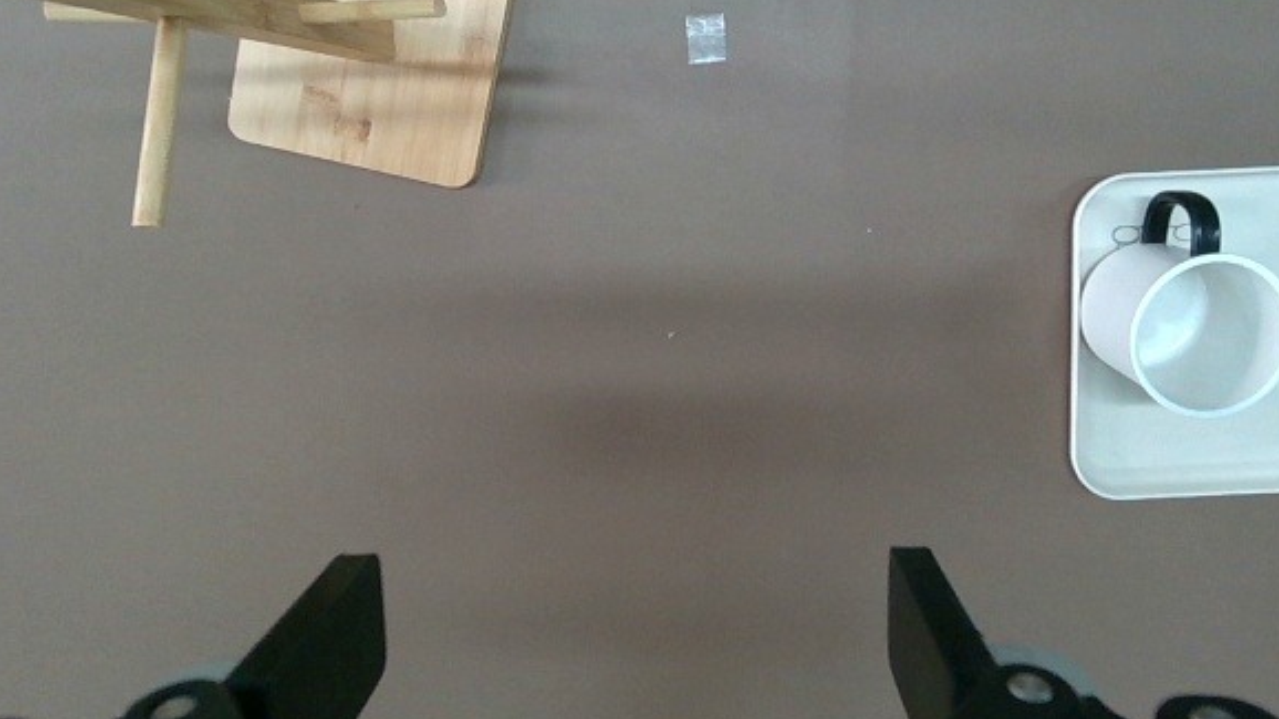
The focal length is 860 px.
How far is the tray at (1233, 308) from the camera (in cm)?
58.0
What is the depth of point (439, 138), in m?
0.54
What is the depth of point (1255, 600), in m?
0.59
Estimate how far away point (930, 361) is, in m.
0.57
